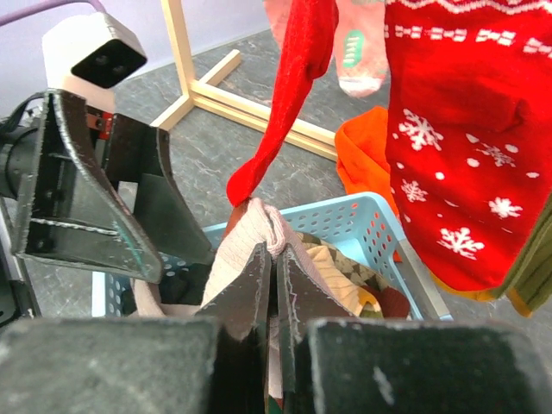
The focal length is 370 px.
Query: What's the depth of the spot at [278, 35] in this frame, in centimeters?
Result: 49 cm.
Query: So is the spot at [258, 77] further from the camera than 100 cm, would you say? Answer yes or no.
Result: no
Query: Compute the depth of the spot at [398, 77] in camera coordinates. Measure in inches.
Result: Estimated at 6 in.
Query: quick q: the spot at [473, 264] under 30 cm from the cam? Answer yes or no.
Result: yes
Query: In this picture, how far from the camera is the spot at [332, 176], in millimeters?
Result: Roughly 518 mm from the viewpoint.
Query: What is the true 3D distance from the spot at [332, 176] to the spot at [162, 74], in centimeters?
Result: 36 cm
